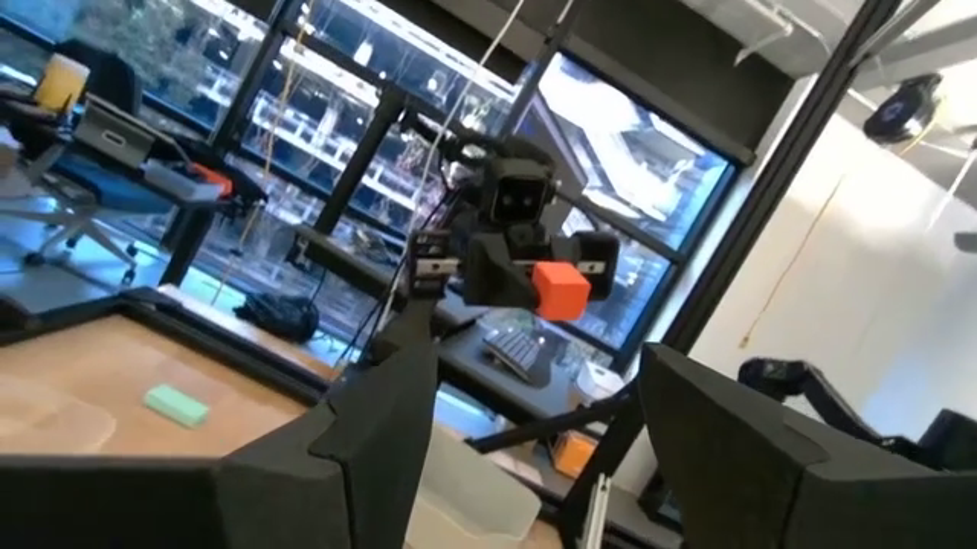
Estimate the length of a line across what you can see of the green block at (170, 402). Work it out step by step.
True span ≈ 6.9 cm
Opposite edges: (148, 391), (203, 419)
Span in the image = √((203 − 148)² + (419 − 391)²) = 62 px
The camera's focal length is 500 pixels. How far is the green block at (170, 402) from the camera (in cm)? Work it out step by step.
Depth = focal length × true span / span in the image = 500 × 6.9 / 62 = 55.6 cm
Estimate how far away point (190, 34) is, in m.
3.16
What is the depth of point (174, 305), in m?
0.75
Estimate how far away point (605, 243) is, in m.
0.45
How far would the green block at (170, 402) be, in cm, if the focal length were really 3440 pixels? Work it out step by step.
Depth = focal length × true span / span in the image = 3440 × 6.9 / 62 = 382.8 cm
